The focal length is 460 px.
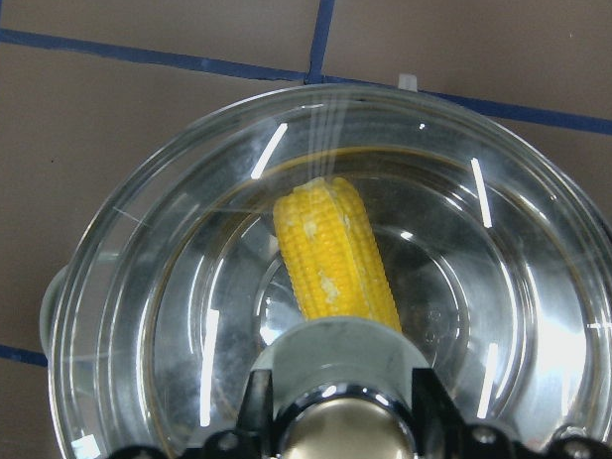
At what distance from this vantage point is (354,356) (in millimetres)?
159

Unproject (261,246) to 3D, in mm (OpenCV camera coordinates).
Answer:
(-27, 10, 277)

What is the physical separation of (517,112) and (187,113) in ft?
0.751

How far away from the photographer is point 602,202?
1.018 ft

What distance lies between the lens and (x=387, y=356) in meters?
0.161

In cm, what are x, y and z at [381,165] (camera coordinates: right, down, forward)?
(3.7, -3.2, 22.6)

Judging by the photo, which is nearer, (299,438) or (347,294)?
(299,438)

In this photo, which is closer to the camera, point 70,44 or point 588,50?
point 588,50

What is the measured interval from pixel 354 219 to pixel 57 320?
145mm

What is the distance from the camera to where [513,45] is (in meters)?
0.309

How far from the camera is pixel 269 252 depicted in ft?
0.920

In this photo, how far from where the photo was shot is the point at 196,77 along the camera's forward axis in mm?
330

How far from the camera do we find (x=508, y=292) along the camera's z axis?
25.5 centimetres

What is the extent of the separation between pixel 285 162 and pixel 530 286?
14.0cm

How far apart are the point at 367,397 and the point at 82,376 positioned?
5.26 inches

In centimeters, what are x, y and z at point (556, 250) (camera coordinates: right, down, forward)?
(11.3, 0.9, 20.6)

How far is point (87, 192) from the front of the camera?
342 mm

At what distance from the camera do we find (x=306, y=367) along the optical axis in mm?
156

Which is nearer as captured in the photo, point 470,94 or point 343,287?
point 343,287

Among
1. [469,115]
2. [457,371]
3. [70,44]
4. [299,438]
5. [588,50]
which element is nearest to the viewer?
[299,438]

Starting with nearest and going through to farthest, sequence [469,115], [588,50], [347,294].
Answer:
[469,115] < [347,294] < [588,50]

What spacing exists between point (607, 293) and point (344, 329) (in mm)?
117

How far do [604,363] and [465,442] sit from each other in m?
0.131
